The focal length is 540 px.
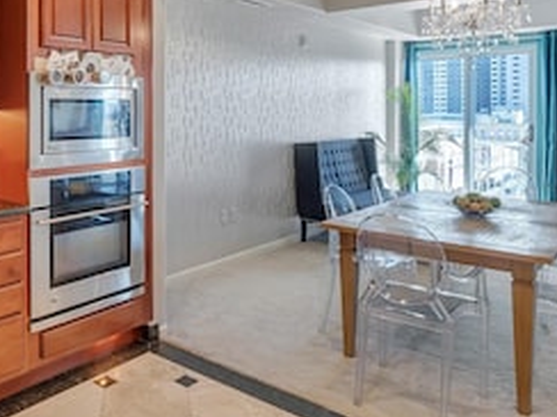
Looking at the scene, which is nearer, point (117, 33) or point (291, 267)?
point (117, 33)

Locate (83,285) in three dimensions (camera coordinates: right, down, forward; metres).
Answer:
(-1.09, 0.41, 2.93)

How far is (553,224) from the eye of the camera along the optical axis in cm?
361

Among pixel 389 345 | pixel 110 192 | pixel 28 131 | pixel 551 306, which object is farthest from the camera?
pixel 551 306

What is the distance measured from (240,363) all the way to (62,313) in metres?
1.04

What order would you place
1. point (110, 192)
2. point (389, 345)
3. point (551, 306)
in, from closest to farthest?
point (110, 192) → point (389, 345) → point (551, 306)

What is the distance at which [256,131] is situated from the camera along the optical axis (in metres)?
5.36

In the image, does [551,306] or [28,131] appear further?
[551,306]

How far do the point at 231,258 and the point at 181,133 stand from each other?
1.37 metres

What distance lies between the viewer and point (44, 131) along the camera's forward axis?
2571 mm

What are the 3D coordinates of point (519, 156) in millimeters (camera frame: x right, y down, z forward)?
(2794, -740, 7371)

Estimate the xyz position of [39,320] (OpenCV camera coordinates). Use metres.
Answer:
(-1.24, 0.56, 2.73)

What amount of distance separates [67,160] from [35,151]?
20 cm

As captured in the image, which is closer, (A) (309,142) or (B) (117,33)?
(B) (117,33)

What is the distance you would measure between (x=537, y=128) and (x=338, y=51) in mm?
2501

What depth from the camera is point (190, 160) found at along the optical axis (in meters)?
4.60

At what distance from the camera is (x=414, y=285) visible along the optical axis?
3198 mm

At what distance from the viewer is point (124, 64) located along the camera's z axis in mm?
2871

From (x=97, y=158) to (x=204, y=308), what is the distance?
1.57 meters

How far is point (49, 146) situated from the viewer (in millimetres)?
2610

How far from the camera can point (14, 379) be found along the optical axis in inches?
106

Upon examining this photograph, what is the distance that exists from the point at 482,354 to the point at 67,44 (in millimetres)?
2750

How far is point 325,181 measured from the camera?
5.76 metres
